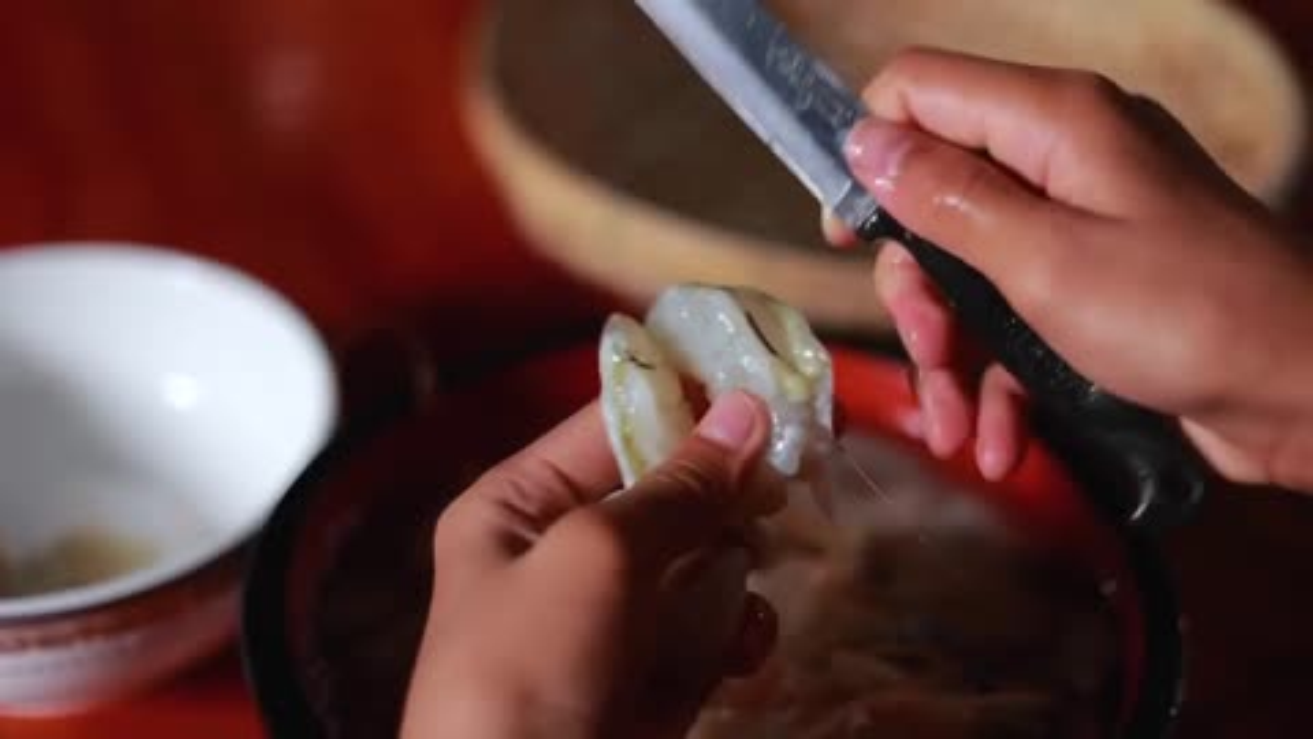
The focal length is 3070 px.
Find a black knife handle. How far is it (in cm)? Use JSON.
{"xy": [1070, 400], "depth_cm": 78.2}
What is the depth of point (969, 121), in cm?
76.5
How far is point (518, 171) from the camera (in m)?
0.972
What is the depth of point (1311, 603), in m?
0.891
